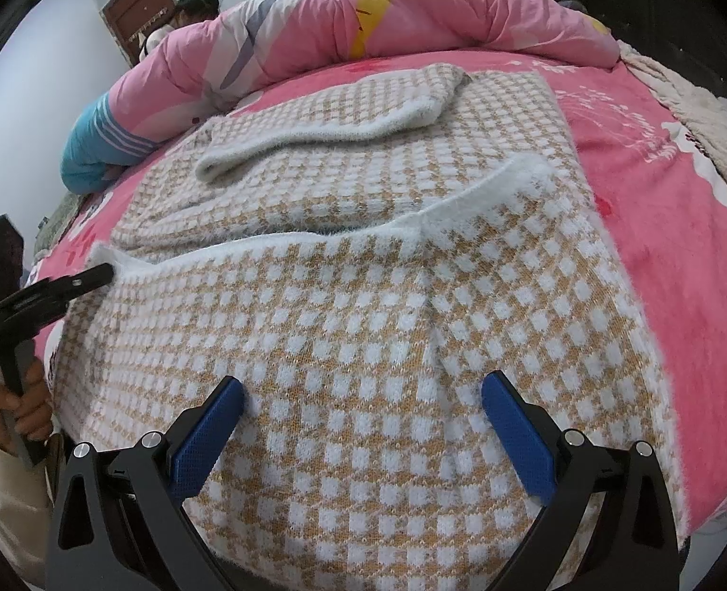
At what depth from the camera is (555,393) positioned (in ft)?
0.29

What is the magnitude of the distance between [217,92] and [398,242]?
2.125 feet

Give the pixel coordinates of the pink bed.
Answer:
(659, 249)

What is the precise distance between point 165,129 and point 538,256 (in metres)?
0.78

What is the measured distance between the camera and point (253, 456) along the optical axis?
100mm

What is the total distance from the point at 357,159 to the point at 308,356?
0.408 ft

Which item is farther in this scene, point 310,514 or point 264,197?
point 264,197

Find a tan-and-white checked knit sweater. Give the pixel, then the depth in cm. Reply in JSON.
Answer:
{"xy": [364, 287], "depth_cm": 12.5}

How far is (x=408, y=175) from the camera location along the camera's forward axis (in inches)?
5.65

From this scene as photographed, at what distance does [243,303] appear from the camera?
0.441 feet

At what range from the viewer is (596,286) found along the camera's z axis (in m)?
0.09

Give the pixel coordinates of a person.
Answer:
(189, 16)

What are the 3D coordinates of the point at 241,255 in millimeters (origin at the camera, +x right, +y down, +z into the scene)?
(-65, -21, 147)

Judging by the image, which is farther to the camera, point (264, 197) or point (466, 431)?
point (264, 197)

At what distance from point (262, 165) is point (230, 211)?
4.5 cm

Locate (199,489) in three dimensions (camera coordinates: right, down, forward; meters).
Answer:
(-0.048, 0.057, 0.063)

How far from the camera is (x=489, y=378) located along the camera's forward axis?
9.5cm

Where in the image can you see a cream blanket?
(687, 93)

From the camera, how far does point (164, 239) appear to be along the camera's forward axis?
0.609 ft

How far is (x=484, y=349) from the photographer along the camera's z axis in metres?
0.11
